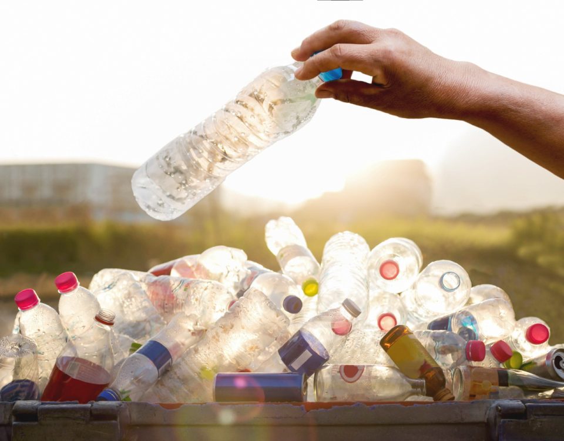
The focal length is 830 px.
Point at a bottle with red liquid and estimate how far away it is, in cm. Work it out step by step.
Position in the image: (83, 363)
Opposite edges: (61, 400), (114, 314)
Size in pixels = sqrt((114 - 61)**2 + (400 - 314)**2) = 101 px
Real size ~ 13.0 cm
Depth = focal length * real size / size in pixels = 830 * 13.0 / 101 = 106.8 cm
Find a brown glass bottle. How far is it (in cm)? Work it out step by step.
Position in the image: (415, 361)
Opposite edges: (388, 331), (450, 400)
Size in pixels = sqrt((450 - 388)**2 + (400 - 331)**2) = 93 px
Real size ~ 12.0 cm
Depth = focal length * real size / size in pixels = 830 * 12.0 / 93 = 107.1 cm
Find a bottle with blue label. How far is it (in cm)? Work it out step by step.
Position in the image: (152, 359)
Opposite edges: (97, 400), (197, 318)
Size in pixels = sqrt((197 - 97)**2 + (400 - 318)**2) = 129 px
Real size ~ 17.0 cm
Depth = focal length * real size / size in pixels = 830 * 17.0 / 129 = 109.4 cm
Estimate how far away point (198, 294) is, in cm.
130.9
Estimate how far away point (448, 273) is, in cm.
134.8
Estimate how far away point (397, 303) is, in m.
1.405
